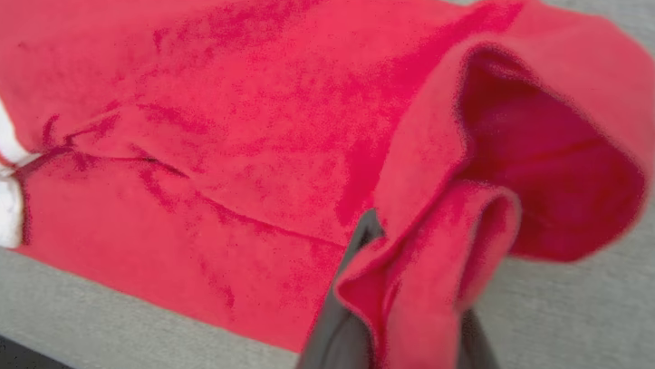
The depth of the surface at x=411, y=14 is 17.6 cm.
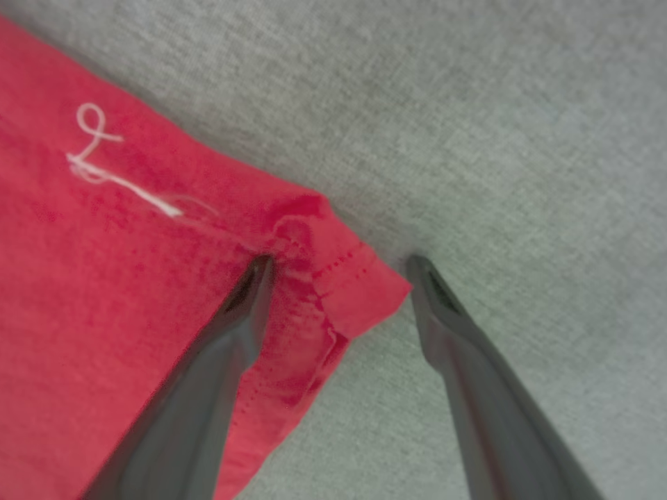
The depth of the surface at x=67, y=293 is 8.9 cm.
